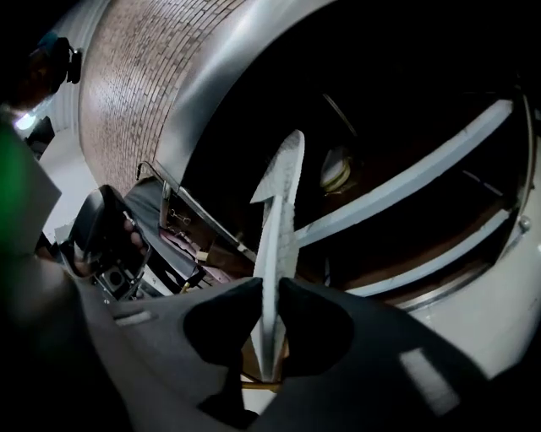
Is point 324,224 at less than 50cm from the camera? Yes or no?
Yes
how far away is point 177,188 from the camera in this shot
It's 21.1cm away.
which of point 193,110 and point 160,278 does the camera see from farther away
That would be point 160,278.
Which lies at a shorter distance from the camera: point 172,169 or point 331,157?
Closer: point 172,169
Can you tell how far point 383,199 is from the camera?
Around 15.0cm.
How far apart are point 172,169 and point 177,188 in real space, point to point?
They're about 3.9cm apart.
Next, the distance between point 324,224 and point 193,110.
Around 25.5cm, point to point.
